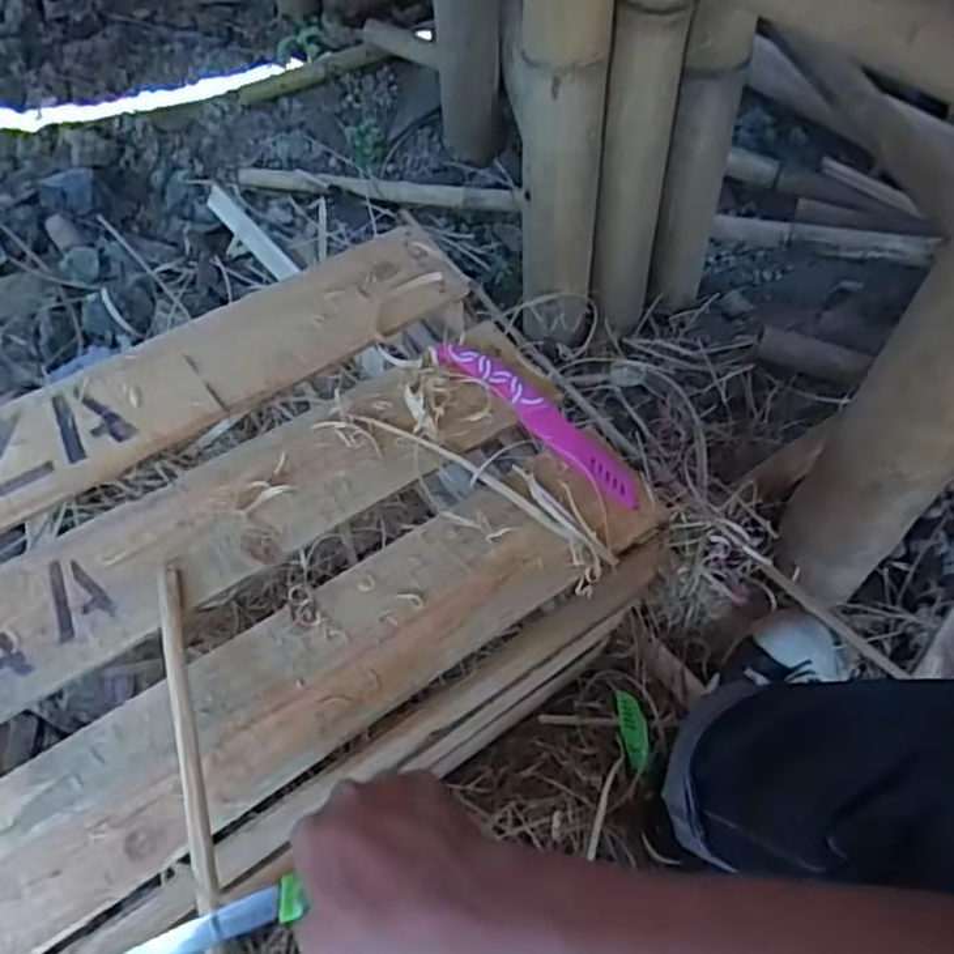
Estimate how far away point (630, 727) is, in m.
0.804
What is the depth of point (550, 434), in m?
0.584
